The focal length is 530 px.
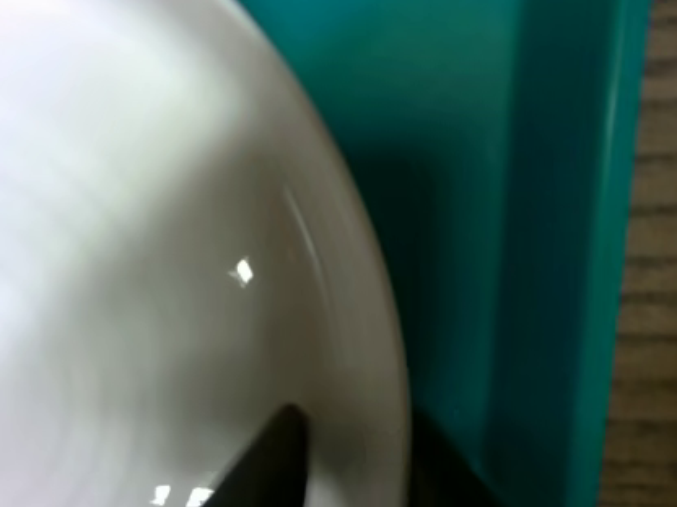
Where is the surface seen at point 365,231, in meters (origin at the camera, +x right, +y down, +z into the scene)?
(0.005, -0.004, 0.093)

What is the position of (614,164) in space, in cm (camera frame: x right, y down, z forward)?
(4.2, -1.3, 7.8)

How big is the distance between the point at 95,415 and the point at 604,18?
0.365 feet

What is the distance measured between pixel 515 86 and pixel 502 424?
0.061 metres

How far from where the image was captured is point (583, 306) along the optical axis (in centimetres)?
8.3

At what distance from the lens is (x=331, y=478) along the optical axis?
0.093m

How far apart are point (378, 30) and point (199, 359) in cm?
6.7

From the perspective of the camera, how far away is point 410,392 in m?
0.101

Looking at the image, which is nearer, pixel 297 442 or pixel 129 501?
pixel 297 442

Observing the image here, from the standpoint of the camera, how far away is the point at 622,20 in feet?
0.247

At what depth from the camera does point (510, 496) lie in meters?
0.098

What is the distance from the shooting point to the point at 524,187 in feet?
0.297

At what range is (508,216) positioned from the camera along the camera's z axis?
0.093m

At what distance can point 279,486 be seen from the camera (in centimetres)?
6.9

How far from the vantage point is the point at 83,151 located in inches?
3.69

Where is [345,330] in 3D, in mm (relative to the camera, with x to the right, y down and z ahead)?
(1, 13, 93)

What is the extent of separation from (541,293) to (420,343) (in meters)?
0.024

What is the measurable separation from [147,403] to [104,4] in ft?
0.236

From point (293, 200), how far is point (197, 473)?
5.5cm
